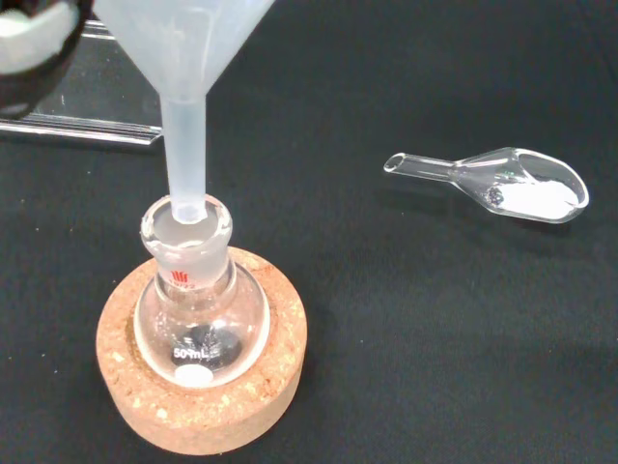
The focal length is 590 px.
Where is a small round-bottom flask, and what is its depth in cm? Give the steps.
Position in the image: (203, 313)
Endpoints: (143, 291), (263, 291)
Apparent size = 263 − 143 = 120 px
Actual size ≈ 4.4 cm
Depth = focal length × actual size ÷ apparent size = 590 × 4.4 ÷ 120 = 21.6 cm
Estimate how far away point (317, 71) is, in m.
0.382
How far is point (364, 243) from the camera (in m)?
0.297
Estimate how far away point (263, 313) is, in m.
0.222
